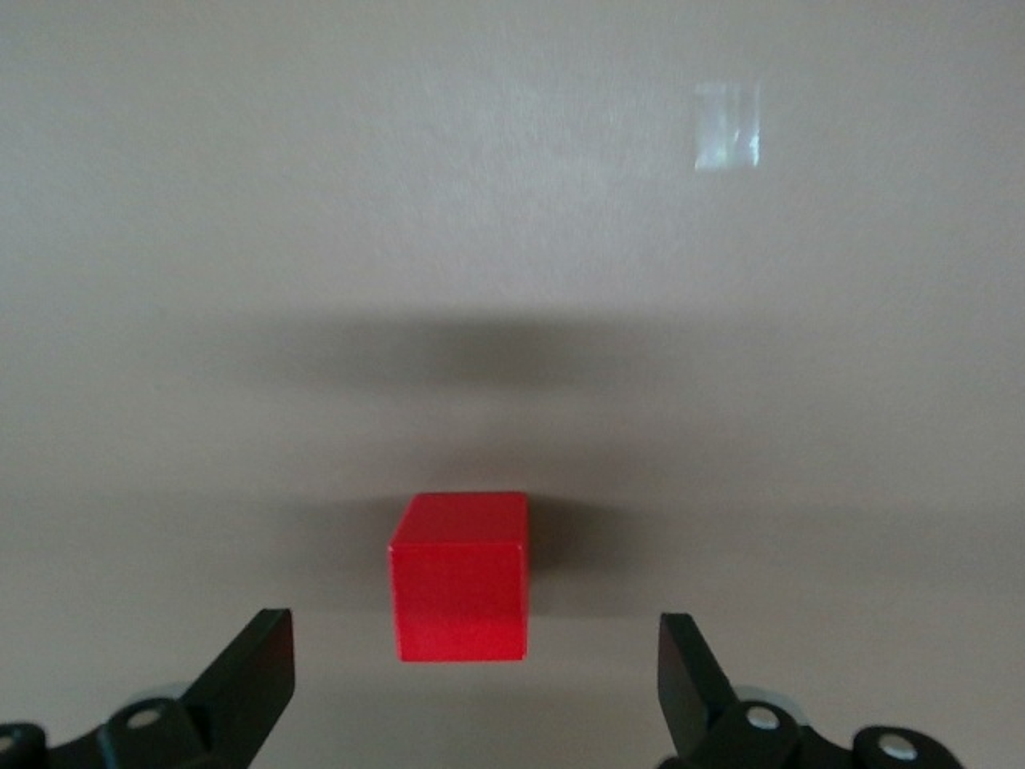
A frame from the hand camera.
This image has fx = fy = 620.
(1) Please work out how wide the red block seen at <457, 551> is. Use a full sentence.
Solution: In reality, the red block seen at <457, 551> is 5.0 cm wide.
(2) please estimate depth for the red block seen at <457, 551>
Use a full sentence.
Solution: Along the camera's viewing axis, the red block seen at <457, 551> is 22.4 cm out.
